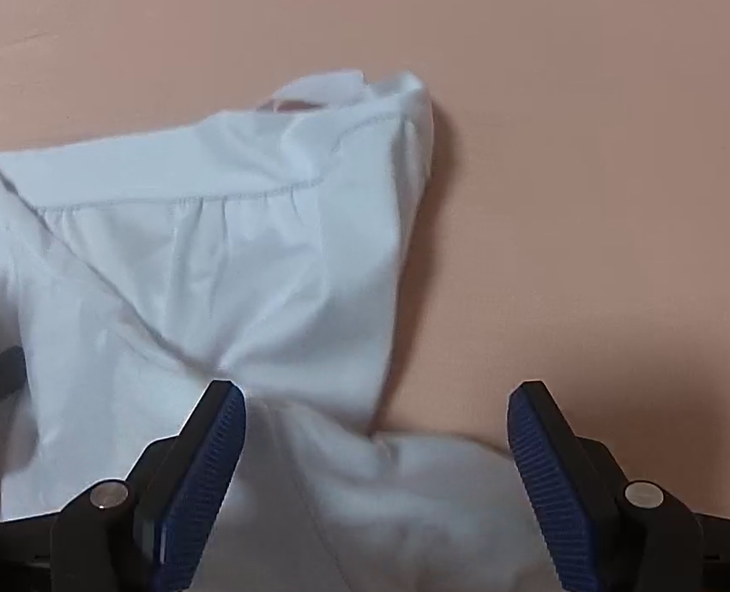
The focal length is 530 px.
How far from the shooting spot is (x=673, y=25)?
0.613 ft

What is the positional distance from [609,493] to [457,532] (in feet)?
0.27

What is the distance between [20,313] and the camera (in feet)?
0.65

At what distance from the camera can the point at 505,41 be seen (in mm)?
198

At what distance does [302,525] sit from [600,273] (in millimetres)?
128

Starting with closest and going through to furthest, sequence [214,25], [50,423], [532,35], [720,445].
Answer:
[720,445] < [50,423] < [532,35] < [214,25]

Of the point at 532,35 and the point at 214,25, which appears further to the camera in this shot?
the point at 214,25

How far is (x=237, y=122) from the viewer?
0.647ft

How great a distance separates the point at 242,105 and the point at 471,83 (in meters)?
0.10

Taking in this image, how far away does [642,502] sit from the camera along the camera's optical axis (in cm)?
6.7

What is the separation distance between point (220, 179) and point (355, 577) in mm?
149

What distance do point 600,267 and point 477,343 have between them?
0.168ft

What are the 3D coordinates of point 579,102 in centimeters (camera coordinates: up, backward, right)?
(7.6, -18.6, 8.5)

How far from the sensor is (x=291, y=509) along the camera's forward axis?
14.9 cm

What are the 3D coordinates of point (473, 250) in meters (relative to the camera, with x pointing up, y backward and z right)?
(0.016, -0.180, 0.038)

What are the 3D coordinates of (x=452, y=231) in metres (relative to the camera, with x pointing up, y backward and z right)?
(0.022, -0.183, 0.031)

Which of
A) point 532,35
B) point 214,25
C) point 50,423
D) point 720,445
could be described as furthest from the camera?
point 214,25

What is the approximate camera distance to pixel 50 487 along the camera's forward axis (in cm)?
16.5

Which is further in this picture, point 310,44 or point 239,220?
point 310,44

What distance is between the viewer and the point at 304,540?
0.15 metres

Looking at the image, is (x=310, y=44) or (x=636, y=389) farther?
(x=310, y=44)

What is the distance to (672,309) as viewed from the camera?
0.529 feet

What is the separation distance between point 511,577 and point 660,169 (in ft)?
0.51
